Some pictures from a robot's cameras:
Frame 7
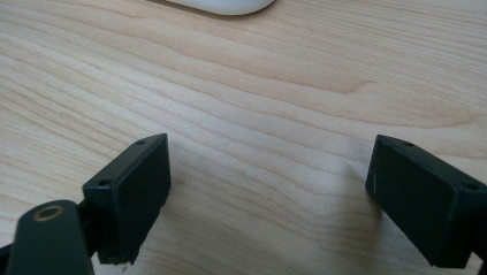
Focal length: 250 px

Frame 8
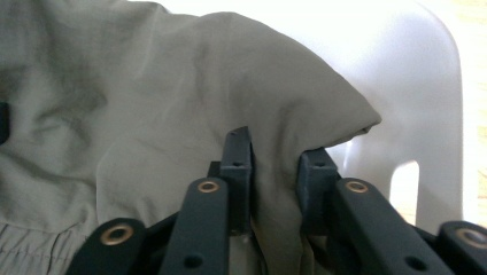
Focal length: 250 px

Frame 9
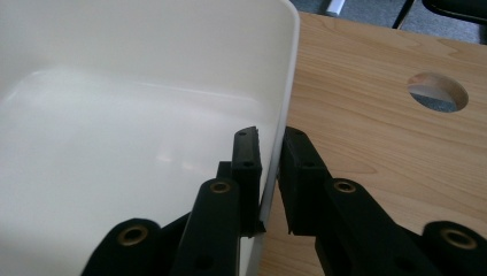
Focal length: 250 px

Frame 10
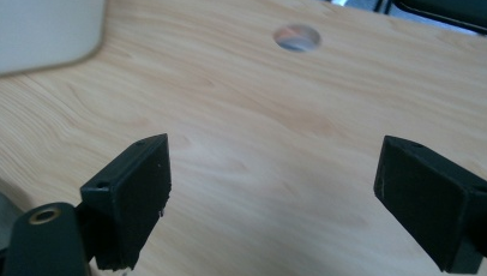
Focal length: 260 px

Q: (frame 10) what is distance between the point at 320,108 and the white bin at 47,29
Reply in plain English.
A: Looks like 31.6 cm.
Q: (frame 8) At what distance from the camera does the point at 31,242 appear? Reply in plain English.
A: It's about 10.4 cm away.
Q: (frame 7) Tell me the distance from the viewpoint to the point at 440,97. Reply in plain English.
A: Roughly 12.4 cm from the viewpoint.
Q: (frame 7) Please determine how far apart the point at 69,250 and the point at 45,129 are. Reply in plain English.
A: Close to 9.5 cm.
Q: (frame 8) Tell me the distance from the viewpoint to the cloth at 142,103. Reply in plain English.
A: The camera is 14.8 cm from the cloth at 142,103.
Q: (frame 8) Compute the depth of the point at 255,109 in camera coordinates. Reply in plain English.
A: About 9.4 cm.
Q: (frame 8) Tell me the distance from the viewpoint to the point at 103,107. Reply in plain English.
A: It's 14.7 cm away.
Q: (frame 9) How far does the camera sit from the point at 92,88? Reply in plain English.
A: Somewhere near 24.2 cm.
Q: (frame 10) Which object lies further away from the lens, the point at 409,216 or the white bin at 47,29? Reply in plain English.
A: The white bin at 47,29 is the more distant one.
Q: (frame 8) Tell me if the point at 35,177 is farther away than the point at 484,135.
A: No
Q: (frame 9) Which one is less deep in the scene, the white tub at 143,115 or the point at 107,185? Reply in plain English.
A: The point at 107,185, by the look of it.
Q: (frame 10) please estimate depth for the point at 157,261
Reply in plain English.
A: 15.2 cm, roughly.
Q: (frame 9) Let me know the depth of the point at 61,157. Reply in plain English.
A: Estimated at 20.5 cm.
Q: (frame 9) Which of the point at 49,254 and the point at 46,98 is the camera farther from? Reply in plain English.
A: The point at 46,98 is more distant.
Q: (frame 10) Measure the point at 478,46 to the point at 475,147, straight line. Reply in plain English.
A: Somewhere around 13.6 cm.
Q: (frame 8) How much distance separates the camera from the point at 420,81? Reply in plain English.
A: Roughly 8.1 cm from the viewpoint.
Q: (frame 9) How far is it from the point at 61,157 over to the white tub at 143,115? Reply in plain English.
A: Close to 7.3 cm.
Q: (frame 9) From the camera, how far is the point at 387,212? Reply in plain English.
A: Maybe 16.8 cm.
